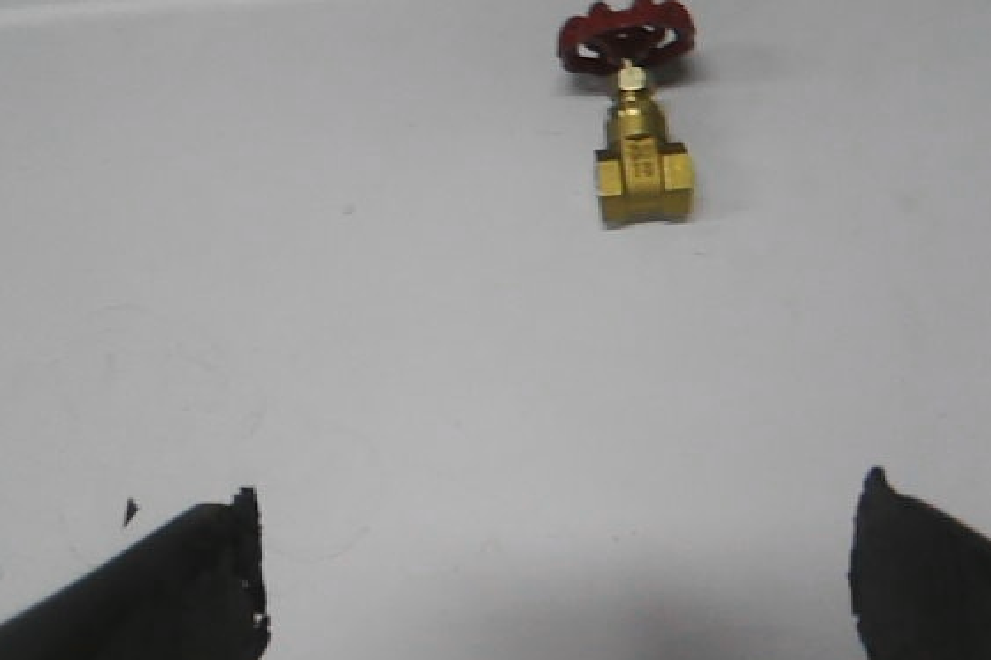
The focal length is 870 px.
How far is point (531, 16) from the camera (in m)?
0.364
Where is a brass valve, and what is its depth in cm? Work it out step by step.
Pixel: (646, 179)
Endpoints: (645, 71), (645, 218)
Apparent size = 218 - 71 = 147 px
True size ≈ 5.4 cm
Distance = focal length * true size / apparent size = 870 * 5.4 / 147 = 32.0 cm
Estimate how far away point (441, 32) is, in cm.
36.5
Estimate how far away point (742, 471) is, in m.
0.306
